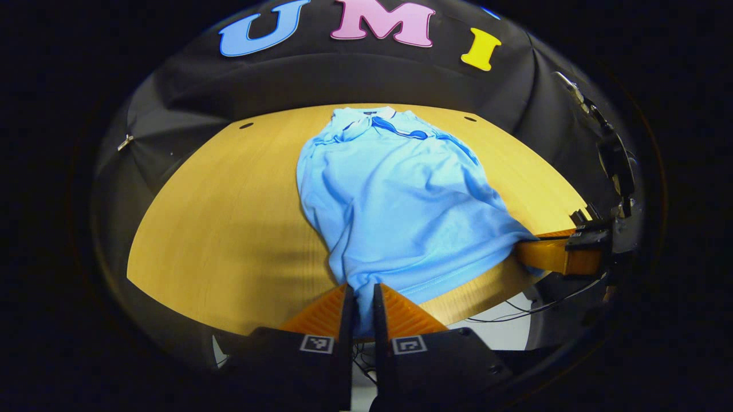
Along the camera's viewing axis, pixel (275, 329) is 6 centimetres out.
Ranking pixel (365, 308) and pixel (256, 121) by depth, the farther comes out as pixel (256, 121).
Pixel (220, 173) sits 28 centimetres from the camera.
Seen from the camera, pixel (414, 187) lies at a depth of 23 centimetres.
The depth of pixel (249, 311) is 12 centimetres.
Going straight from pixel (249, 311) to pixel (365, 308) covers 11 centimetres.
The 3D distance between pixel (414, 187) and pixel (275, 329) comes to 22 centimetres.
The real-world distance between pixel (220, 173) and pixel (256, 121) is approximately 37 centimetres.
